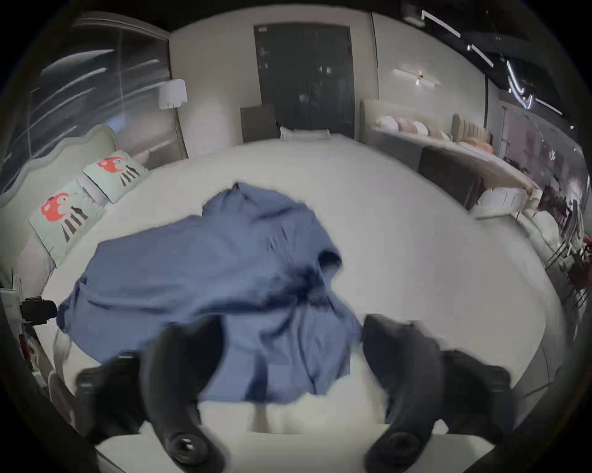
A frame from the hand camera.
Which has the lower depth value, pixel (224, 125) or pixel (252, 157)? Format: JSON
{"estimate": "pixel (252, 157)"}
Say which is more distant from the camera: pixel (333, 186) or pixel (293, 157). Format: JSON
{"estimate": "pixel (293, 157)"}
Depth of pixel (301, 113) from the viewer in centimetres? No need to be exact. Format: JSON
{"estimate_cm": 227}
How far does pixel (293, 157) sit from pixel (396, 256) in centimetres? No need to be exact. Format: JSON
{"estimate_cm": 59}
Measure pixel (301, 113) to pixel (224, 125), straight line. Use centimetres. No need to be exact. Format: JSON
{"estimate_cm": 120}
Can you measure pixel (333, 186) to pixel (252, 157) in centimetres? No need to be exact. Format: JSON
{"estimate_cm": 49}
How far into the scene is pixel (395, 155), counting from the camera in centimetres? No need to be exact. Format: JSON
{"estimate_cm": 175}
